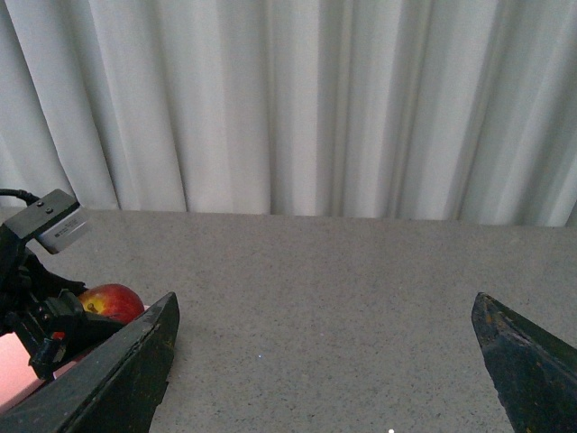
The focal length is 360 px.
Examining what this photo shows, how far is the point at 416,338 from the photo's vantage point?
0.45 meters

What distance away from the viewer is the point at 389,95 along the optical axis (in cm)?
61.0

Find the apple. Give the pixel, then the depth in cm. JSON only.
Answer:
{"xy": [113, 300], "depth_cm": 35.6}

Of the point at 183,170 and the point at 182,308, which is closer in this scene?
the point at 182,308

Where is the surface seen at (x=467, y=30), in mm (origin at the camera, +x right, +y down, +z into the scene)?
(278, -297, 553)

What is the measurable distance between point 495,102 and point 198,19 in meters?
0.52

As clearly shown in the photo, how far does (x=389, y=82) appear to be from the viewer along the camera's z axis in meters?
0.60

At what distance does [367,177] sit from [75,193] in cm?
59.3

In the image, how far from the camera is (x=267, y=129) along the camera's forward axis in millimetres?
664

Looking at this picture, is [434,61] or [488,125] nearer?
[434,61]

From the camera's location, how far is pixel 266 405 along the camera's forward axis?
1.230 ft

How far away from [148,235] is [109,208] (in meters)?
0.16

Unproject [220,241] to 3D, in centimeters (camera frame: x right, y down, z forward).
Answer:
(-12.3, 3.7, 64.7)

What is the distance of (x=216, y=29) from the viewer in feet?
1.81

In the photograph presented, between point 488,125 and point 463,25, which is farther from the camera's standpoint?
point 488,125

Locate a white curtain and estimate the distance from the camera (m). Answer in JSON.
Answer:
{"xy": [297, 98], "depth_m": 0.628}

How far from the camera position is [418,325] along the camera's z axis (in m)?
0.47

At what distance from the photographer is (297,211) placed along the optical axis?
0.75 m

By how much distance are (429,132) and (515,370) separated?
25.34 inches
